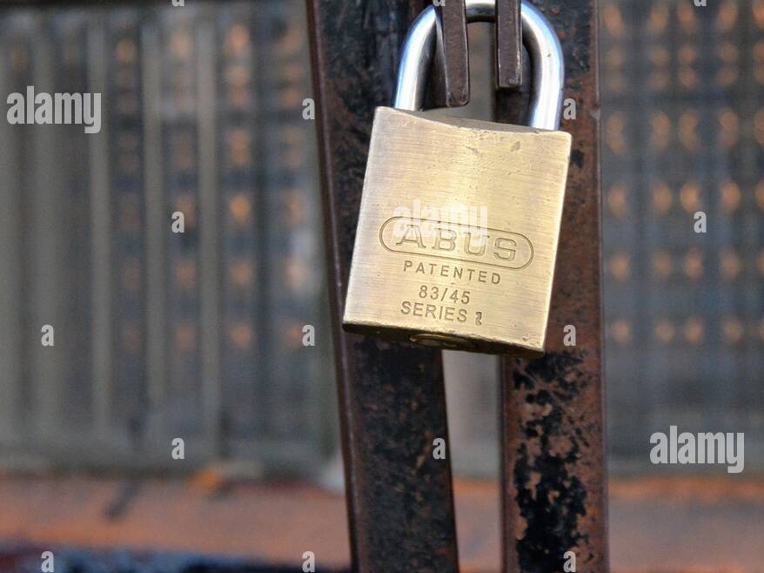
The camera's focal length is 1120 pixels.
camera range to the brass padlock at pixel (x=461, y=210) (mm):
247
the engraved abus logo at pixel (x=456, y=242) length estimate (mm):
34
